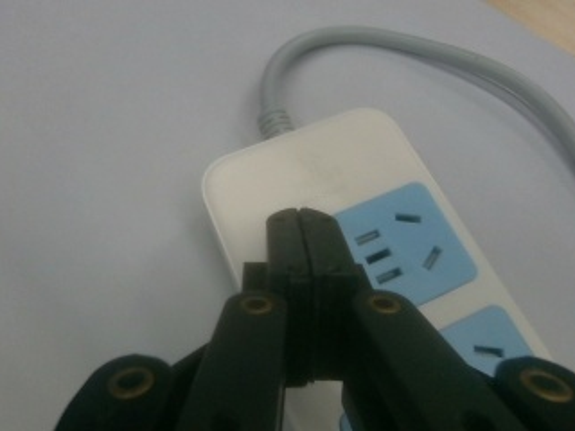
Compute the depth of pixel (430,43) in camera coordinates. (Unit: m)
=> 0.185 metres.
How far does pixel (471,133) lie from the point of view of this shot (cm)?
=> 17.3 centimetres.
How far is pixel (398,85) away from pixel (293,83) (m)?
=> 0.048 metres.
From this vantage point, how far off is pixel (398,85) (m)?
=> 0.181 metres.
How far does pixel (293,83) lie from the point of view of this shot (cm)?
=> 17.7 centimetres.
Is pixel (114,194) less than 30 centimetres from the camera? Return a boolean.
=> True
